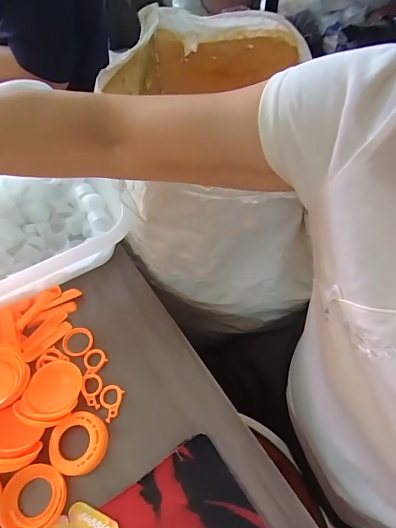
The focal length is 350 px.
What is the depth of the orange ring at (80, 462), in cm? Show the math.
Endpoints: (79, 411), (79, 475)
Actual size ≈ 6.5 cm
Apparent size = 475 − 411 = 64 px
Depth = focal length × actual size ÷ apparent size = 350 × 6.5 ÷ 64 = 35.5 cm
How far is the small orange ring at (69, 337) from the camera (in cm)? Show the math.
Endpoints: (61, 342), (93, 342)
Actual size ≈ 3.7 cm
Apparent size = 93 − 61 = 32 px
Depth = focal length × actual size ÷ apparent size = 350 × 3.7 ÷ 32 = 40.5 cm
